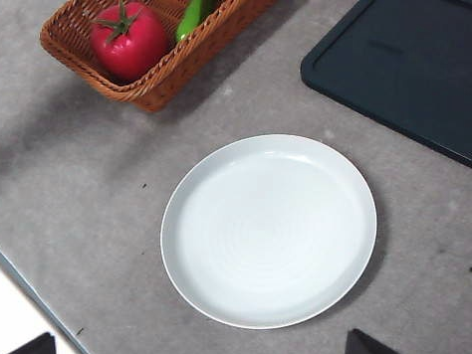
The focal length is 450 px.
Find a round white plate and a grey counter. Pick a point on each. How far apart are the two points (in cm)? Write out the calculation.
Round white plate: at (270, 232), depth ≈ 39.7 cm
Grey counter: at (55, 169), depth ≈ 51.1 cm
Difference across the image ≈ 23.8 cm
Depth difference = 51.1 - 39.7 = 11.4 cm
Distance = √(difference across the image² + depth difference²) = √(23.8² + 11.4²) = 26.4 cm
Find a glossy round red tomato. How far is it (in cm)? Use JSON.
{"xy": [128, 41], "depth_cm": 47.7}
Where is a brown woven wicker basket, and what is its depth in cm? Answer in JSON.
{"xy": [164, 82], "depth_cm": 46.8}
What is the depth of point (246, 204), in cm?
41.5
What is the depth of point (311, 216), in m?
0.392
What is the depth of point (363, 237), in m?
0.365
